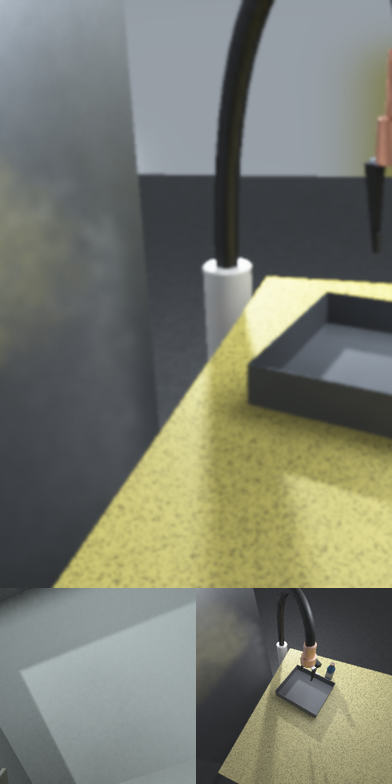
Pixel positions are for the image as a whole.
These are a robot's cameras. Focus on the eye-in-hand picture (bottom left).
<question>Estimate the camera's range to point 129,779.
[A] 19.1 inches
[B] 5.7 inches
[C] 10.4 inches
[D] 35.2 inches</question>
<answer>[C] 10.4 inches</answer>
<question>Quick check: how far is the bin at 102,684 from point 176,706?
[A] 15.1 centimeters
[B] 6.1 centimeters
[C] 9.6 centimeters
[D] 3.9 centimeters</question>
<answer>[C] 9.6 centimeters</answer>
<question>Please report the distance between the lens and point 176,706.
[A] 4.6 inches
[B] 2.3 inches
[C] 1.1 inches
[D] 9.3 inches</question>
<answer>[D] 9.3 inches</answer>
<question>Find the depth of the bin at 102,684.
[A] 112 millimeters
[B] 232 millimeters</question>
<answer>[B] 232 millimeters</answer>
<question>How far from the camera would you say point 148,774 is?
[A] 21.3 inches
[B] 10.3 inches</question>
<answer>[B] 10.3 inches</answer>
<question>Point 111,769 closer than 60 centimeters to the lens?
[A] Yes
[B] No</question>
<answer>[A] Yes</answer>
